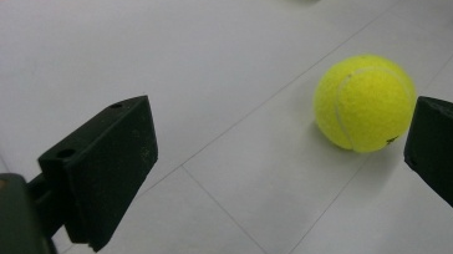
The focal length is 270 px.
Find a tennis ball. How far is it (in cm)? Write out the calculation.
Pixel: (365, 91)
Endpoints: (329, 138), (400, 67)
Apparent span = √((400 - 329)² + (138 - 67)²) = 100 px
True span ≈ 6.3 cm
Depth = focal length × true span / apparent span = 270 × 6.3 / 100 = 17.0 cm
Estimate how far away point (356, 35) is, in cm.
29.4
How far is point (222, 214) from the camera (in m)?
0.17
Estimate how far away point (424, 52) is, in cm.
28.5
